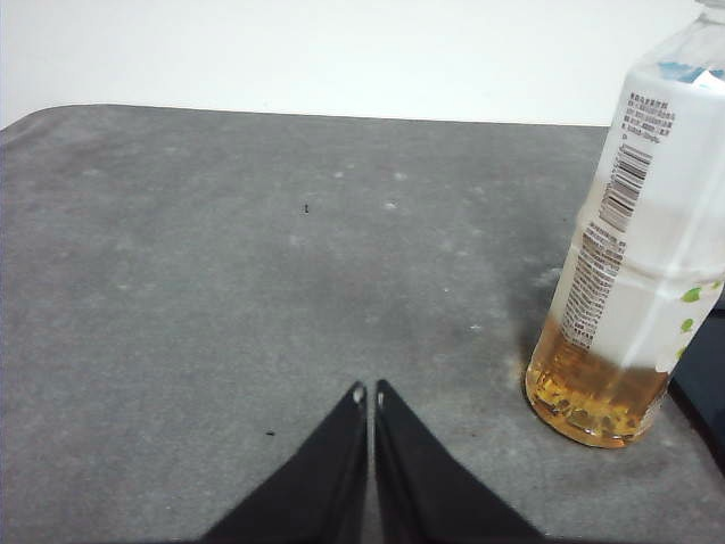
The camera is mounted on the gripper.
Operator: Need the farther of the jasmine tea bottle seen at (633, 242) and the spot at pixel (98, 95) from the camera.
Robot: The spot at pixel (98, 95)
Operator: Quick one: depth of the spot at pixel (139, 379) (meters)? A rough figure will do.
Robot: 0.28 m
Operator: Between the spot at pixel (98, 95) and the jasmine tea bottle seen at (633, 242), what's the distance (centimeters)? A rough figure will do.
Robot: 68 cm
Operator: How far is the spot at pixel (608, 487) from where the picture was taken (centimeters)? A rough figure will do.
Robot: 24 cm
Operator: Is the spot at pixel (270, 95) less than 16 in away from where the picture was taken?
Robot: No
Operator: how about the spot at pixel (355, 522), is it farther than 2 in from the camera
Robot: Yes
